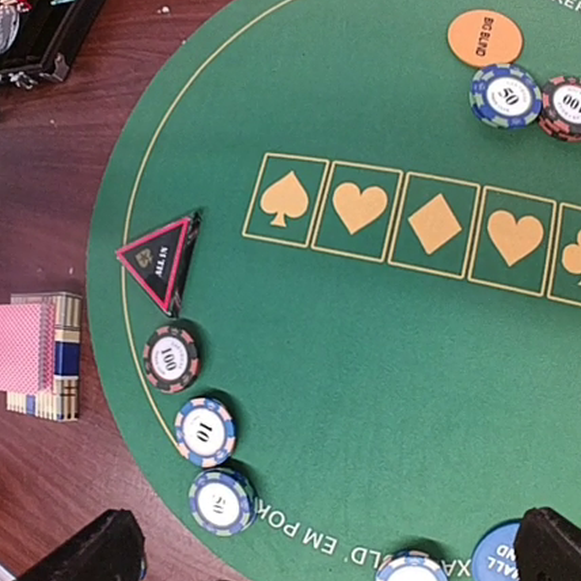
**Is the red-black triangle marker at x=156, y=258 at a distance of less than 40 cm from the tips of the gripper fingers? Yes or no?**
yes

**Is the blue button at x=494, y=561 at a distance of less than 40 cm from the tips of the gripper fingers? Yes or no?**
yes

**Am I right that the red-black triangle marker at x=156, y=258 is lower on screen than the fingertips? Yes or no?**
no

